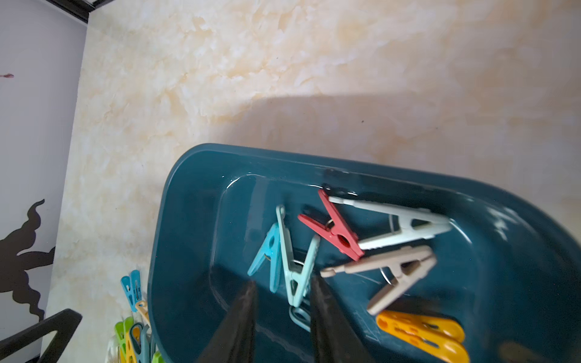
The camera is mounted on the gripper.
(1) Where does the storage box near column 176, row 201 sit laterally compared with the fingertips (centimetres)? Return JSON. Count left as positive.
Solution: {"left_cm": 9.8}
